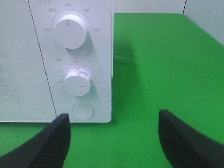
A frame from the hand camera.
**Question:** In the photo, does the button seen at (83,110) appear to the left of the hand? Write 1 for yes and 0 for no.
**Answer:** 1

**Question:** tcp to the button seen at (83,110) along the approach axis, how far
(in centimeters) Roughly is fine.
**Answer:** 15 cm

